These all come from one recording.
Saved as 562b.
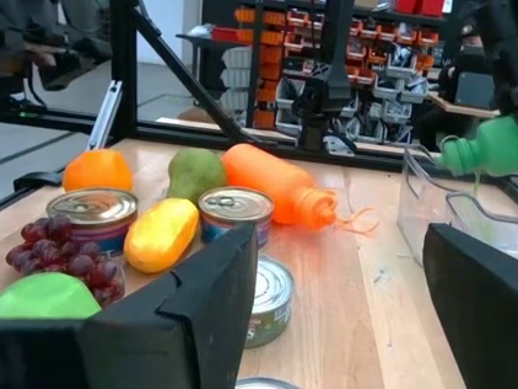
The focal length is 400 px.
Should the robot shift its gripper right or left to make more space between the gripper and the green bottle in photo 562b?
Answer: Left.
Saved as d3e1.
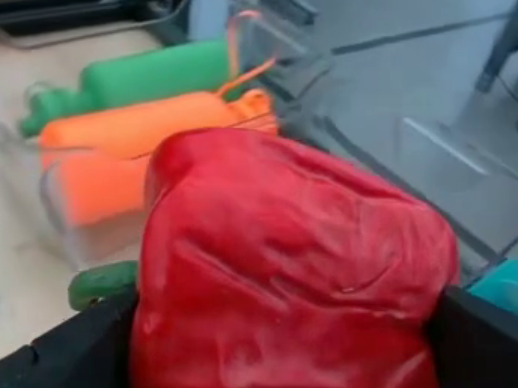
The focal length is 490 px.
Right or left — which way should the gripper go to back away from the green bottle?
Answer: Right.
